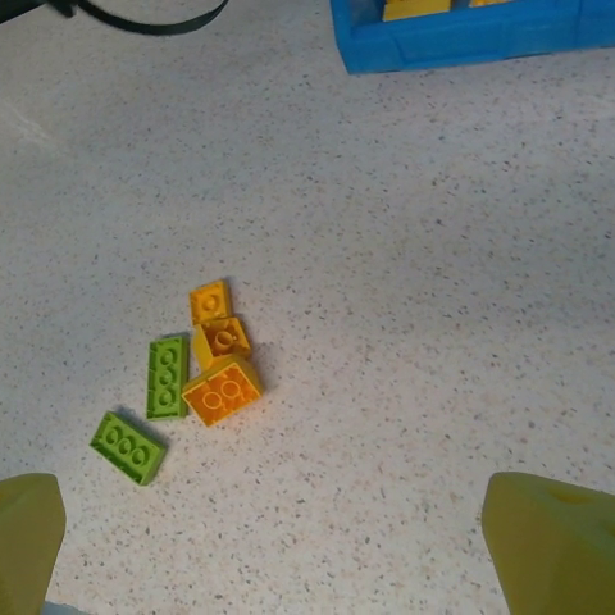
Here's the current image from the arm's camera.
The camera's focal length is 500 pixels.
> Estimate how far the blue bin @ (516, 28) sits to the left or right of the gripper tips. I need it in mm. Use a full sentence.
The side offset from the fingertips to the blue bin @ (516, 28) works out to 157 mm to the right.
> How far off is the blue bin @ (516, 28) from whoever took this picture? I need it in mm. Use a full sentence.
The camera sees the blue bin @ (516, 28) at a depth of 314 mm.
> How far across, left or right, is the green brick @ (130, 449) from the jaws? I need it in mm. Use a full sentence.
The side-to-side move that centers the gripper on the green brick @ (130, 449) is 106 mm to the left.
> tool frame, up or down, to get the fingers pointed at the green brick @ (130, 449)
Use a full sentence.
In the tool frame, pointing straight at the green brick @ (130, 449) requires the gripper to move down.
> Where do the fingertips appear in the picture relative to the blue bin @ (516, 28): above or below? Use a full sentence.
The fingertips appear below the blue bin @ (516, 28) in the picture.
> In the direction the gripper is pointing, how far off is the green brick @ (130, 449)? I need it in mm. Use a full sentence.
The along-axis distance from the fingertips to the green brick @ (130, 449) works out to 231 mm.
